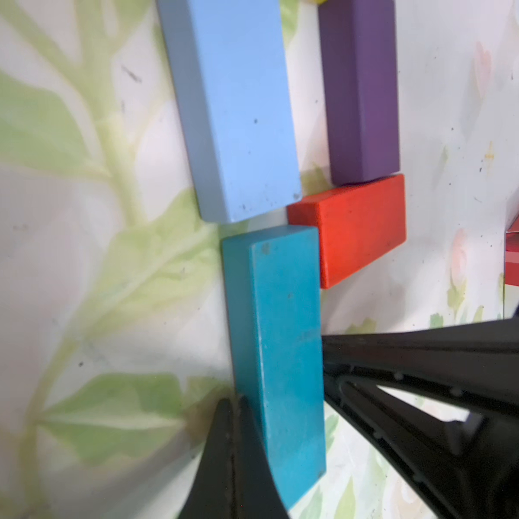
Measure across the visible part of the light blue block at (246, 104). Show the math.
Physical span ≈ 3.1 cm
Opposite edges: (179, 113), (289, 99)
Span in pixels = √((289 − 179)² + (113 − 99)²) = 111 px
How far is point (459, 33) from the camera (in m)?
0.18
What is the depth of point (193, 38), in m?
0.07
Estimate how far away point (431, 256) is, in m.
0.19
